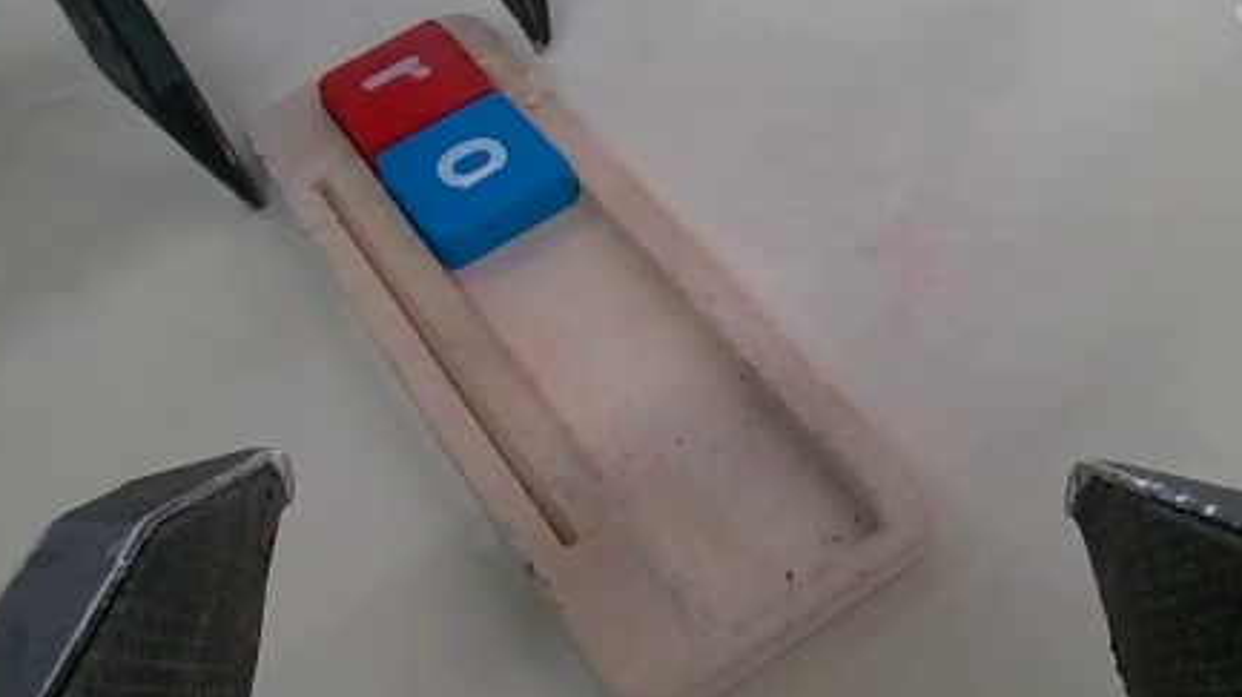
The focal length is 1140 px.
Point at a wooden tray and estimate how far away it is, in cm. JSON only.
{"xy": [701, 503], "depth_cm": 18.5}
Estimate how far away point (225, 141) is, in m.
0.242
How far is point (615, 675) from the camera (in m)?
0.173
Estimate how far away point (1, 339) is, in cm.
23.9
